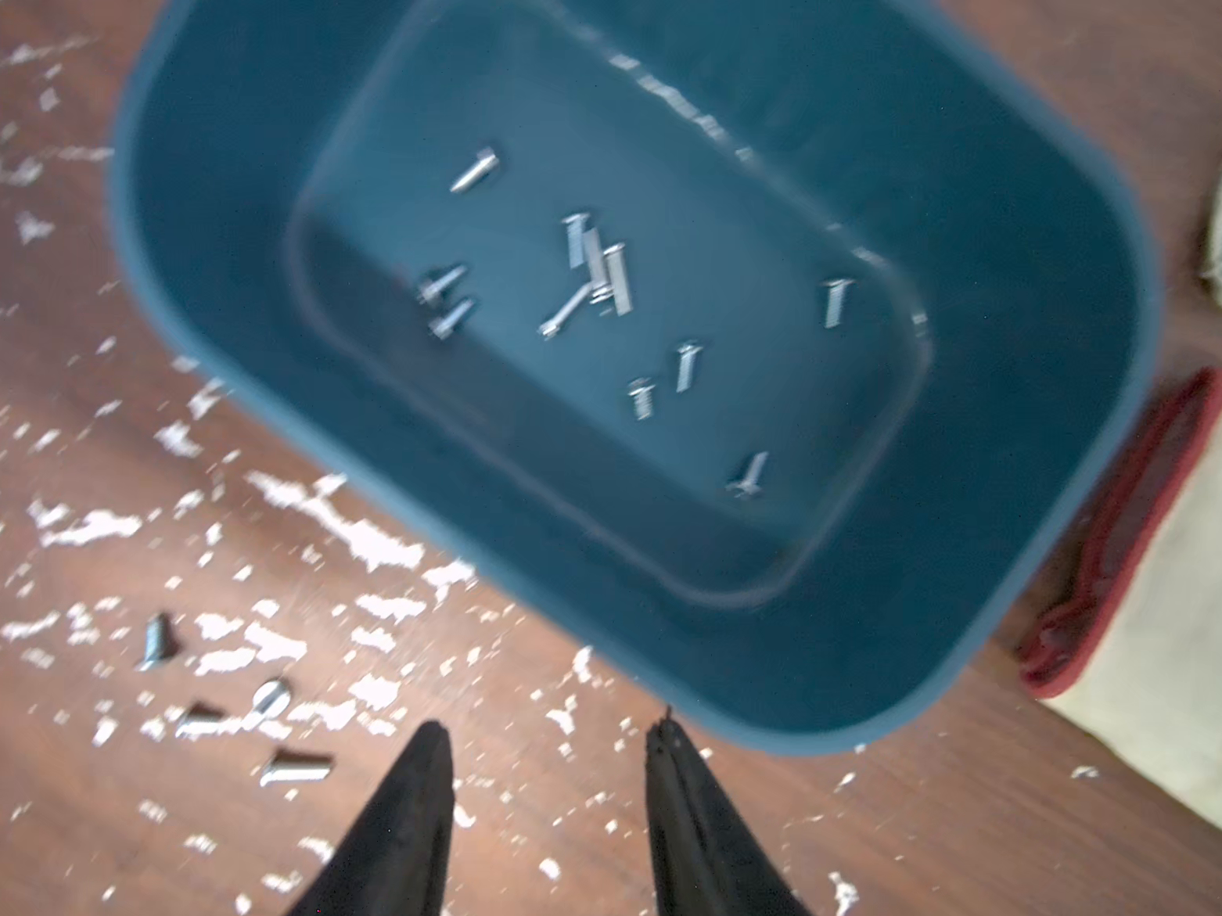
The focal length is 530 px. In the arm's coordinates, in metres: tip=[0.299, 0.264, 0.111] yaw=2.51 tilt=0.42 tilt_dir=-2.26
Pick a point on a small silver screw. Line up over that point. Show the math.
Small silver screw: at (641, 389)
Going straight down, the gripper lands at: (539, 587)
Offset right in the image ≈ 0.036 m
Offset up in the image ≈ 0.070 m
Image right, in the arm's axes = (cos(yaw), sin(yaw)) = (cos(2.51), sin(2.51)) = (-0.807, 0.590)
Image up, in the arm's axes = (-sin(yaw), cos(yaw)) = (-0.590, -0.807)
Move = offset right * image right + offset up * image up = 0.036 * (-0.807, 0.590) + 0.070 * (-0.590, -0.807) = (-0.070, -0.035) m
Target = tip + move = (0.299, 0.264) + (-0.070, -0.035) = (0.229, 0.229) m
Distance to move = sqrt((-0.070)^2 + (-0.035)^2) = 0.078 m
Lined up already (within 0.02 m)? 0.078 >= 0.02, so no
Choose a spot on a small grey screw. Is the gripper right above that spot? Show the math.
Small grey screw: at (443, 324)
Going straight down, the gripper lands at: (539, 587)
Offset right in the image ≈ -0.035 m
Offset up in the image ≈ 0.090 m
Image right, in the arm's axes = (cos(yaw), sin(yaw)) = (cos(2.51), sin(2.51)) = (-0.807, 0.590)
Image up, in the arm's axes = (-sin(yaw), cos(yaw)) = (-0.590, -0.807)
Move = offset right * image right + offset up * image up = -0.035 * (-0.807, 0.590) + 0.090 * (-0.590, -0.807) = (-0.025, -0.093) m
Target = tip + move = (0.299, 0.264) + (-0.025, -0.093) = (0.274, 0.171) m
Distance to move = sqrt((-0.025)^2 + (-0.093)^2) = 0.096 m
Lined up (within 0.02 m)? 0.096 >= 0.02, so no
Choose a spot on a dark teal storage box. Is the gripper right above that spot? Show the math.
Dark teal storage box: at (792, 145)
Going straight down, the gripper lands at: (539, 587)
Offset right in the image ≈ 0.083 m
Offset up in the image ≈ 0.145 m
Image right, in the arm's axes = (cos(yaw), sin(yaw)) = (cos(2.51), sin(2.51)) = (-0.807, 0.590)
Image up, in the arm's axes = (-sin(yaw), cos(yaw)) = (-0.590, -0.807)
Move = offset right * image right + offset up * image up = 0.083 * (-0.807, 0.590) + 0.145 * (-0.590, -0.807) = (-0.153, -0.068) m
Target = tip + move = (0.299, 0.264) + (-0.153, -0.068) = (0.146, 0.196) m
Distance to move = sqrt((-0.153)^2 + (-0.068)^2) = 0.167 m
Lined up (within 0.02 m)? 0.167 >= 0.02, so no
